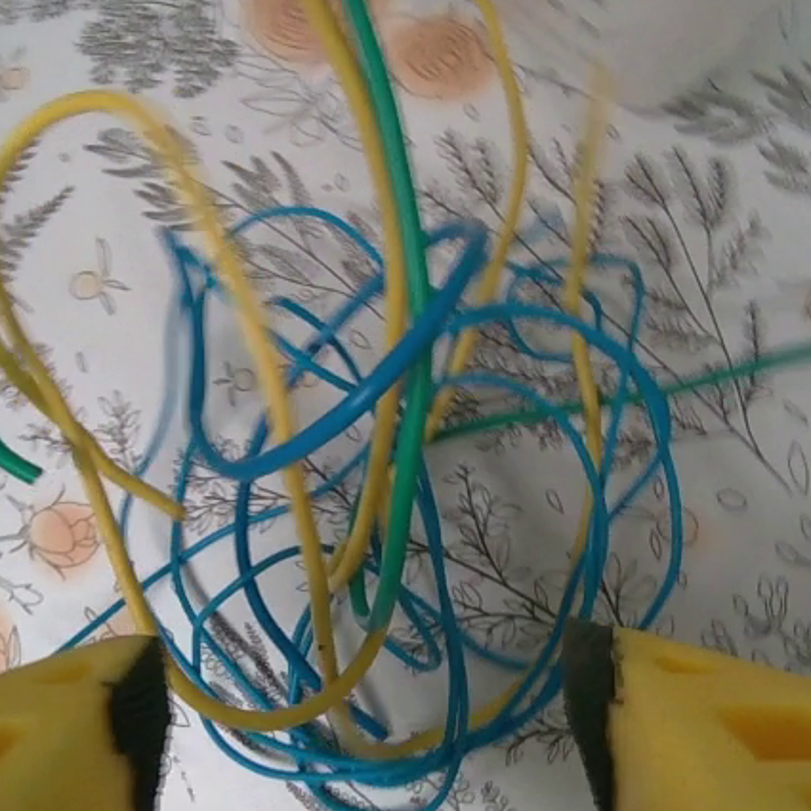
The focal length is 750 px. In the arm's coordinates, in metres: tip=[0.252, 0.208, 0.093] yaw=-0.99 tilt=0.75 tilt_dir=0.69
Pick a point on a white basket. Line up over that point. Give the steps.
White basket: pixel (655, 0)
Going straight down, the gripper lands at: (403, 646)
Offset right in the picture ≈ 0.073 m
Offset up in the picture ≈ 0.163 m
Picture right, in the arm's axes = (cos(yaw), sin(yaw)) = (cos(-0.99), sin(-0.99)) = (0.549, -0.836)
Picture up, in the arm's axes = (-sin(yaw), cos(yaw)) = (0.836, 0.549)
Move = offset right * picture right + offset up * picture up = 0.073 * (0.549, -0.836) + 0.163 * (0.836, 0.549) = (0.176, 0.028) m
New position = tip + move = (0.252, 0.208) + (0.176, 0.028) = (0.428, 0.236) m
Distance to move = sqrt(0.176^2 + 0.028^2) = 0.178 m
Lined up before the move (within 0.02 m)? 0.178 >= 0.02, so no
